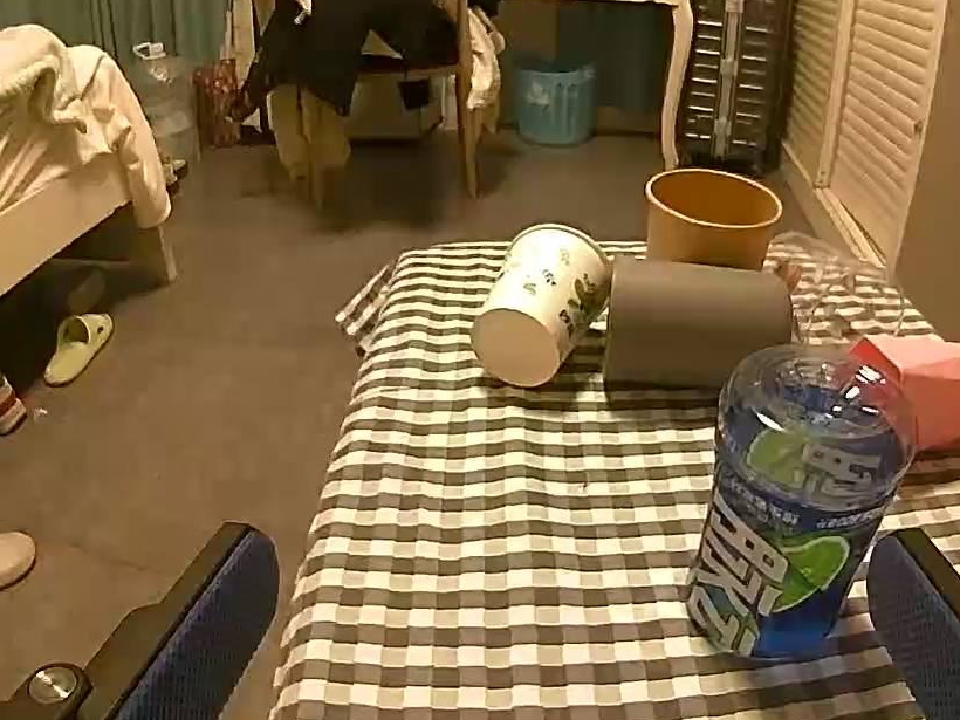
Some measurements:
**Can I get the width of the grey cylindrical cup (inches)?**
around 2.6 in

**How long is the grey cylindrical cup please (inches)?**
around 4.0 in

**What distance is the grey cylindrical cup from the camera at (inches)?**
around 15.0 in

